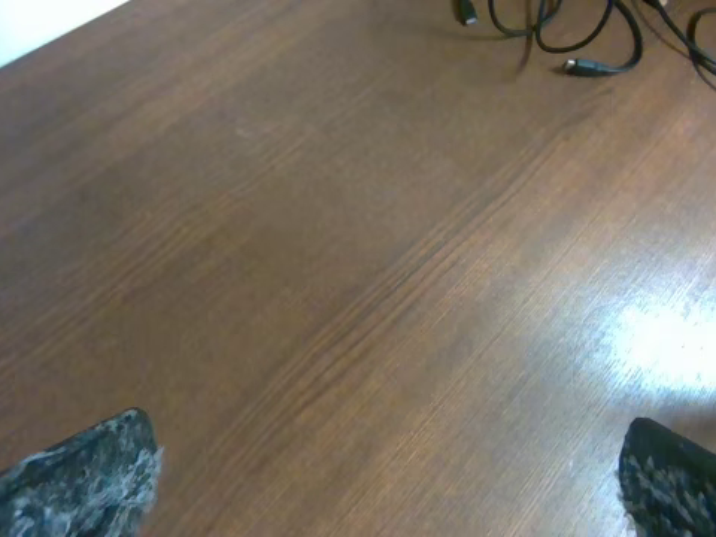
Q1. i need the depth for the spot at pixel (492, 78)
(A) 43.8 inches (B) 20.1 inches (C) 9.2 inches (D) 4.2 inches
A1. B

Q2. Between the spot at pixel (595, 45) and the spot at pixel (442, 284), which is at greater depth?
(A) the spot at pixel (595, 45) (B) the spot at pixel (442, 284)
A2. A

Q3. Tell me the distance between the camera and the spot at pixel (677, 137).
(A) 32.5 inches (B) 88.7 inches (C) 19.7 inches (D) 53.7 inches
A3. C

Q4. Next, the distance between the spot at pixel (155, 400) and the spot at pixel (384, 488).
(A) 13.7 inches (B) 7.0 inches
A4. B

